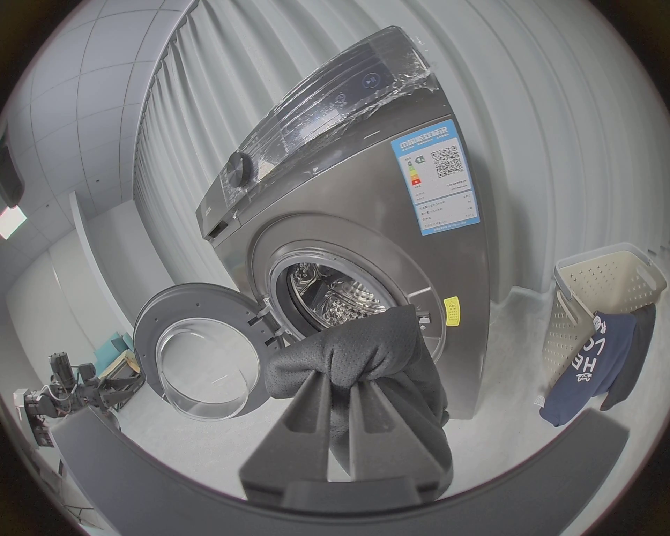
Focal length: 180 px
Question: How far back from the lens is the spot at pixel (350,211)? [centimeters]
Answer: 23.0

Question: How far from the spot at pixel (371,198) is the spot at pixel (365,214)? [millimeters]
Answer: 21

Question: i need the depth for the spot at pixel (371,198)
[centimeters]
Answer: 20.8

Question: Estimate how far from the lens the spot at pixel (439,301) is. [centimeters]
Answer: 23.6

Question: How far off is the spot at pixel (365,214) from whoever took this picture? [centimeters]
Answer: 22.2

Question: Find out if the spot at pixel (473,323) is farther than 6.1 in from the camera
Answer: Yep.

